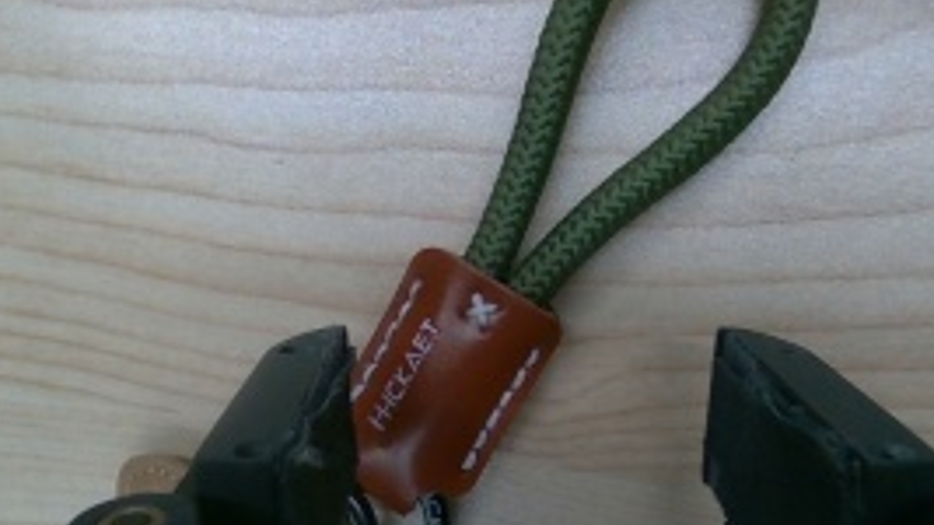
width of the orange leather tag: 1.0 inches
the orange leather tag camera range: 4.4 inches
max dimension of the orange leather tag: 1.5 inches
